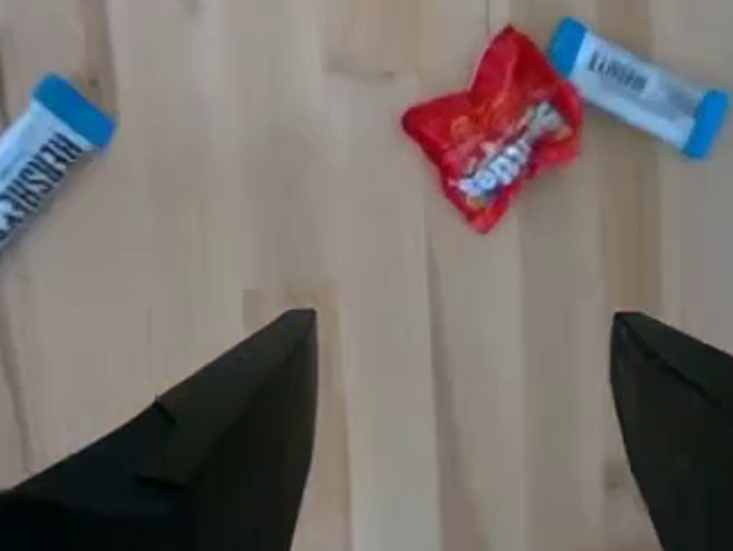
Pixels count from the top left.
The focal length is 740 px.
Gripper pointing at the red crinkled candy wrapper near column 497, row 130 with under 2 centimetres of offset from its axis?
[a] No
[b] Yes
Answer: a
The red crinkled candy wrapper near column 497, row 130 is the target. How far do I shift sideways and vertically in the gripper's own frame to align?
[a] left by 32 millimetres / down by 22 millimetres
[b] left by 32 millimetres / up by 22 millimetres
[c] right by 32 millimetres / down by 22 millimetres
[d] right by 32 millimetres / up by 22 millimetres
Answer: c
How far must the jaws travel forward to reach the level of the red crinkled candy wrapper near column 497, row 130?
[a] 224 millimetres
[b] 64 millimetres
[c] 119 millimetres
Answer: a
